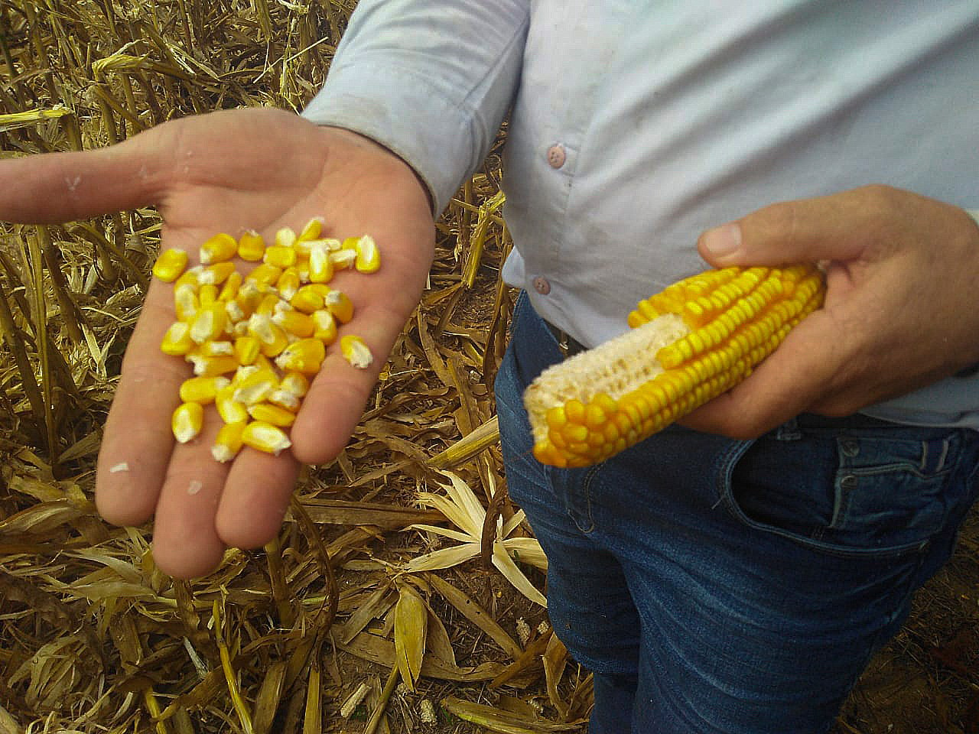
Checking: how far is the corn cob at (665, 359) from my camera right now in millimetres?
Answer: 435 mm
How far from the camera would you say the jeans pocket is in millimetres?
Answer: 496 mm
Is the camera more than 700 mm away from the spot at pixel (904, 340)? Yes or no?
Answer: no
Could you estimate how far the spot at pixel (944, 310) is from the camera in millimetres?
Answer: 448 mm
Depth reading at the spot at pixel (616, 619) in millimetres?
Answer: 679 mm
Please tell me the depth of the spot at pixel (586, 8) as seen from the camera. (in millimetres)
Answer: 487 mm
